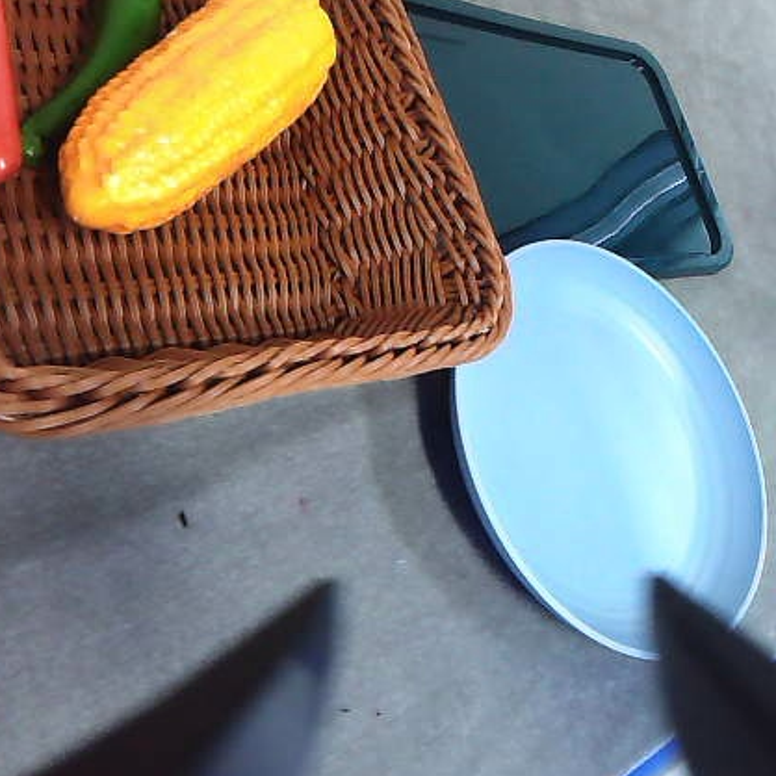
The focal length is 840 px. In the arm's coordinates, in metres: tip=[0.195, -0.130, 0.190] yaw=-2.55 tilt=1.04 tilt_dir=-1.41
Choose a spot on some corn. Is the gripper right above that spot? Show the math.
Corn: at (231, 78)
Where the gripper would land: (151, 758)
Error right in the picture ≈ -0.035 m, after correcting for the viewing angle (in raw pixels, the point is right of the landing spot)
Error up in the picture ≈ 0.193 m
Picture right, in the arm's axes = (cos(yaw), sin(yaw)) = (cos(-2.55), sin(-2.55)) = (-0.830, -0.558)
Picture up, in the arm's axes = (-sin(yaw), cos(yaw)) = (0.558, -0.830)
Move = error right × picture right + error up × picture up = -0.035 × (-0.830, -0.558) + 0.193 × (0.558, -0.830) = (0.137, -0.141) m
New position = tip + move = (0.195, -0.130) + (0.137, -0.141) = (0.332, -0.271) m
Distance to move = √(0.137² + (-0.141)²) = 0.197 m
Lined up (within 0.02 m)? 0.197 ≥ 0.02, so no
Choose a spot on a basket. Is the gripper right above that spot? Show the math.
Basket: at (342, 264)
Where the gripper would land: (151, 758)
Error right in the picture ≈ 0.028 m
Error up in the picture ≈ 0.179 m
Picture right, in the arm's axes = (cos(yaw), sin(yaw)) = (cos(-2.55), sin(-2.55)) = (-0.830, -0.558)
Picture up, in the arm's axes = (-sin(yaw), cos(yaw)) = (0.558, -0.830)
Move = error right × picture right + error up × picture up = 0.028 × (-0.830, -0.558) + 0.179 × (0.558, -0.830) = (0.077, -0.164) m
New position = tip + move = (0.195, -0.130) + (0.077, -0.164) = (0.272, -0.294) m
Distance to move = √(0.077² + (-0.164)²) = 0.181 m
Lined up (within 0.02 m)? 0.181 ≥ 0.02, so no
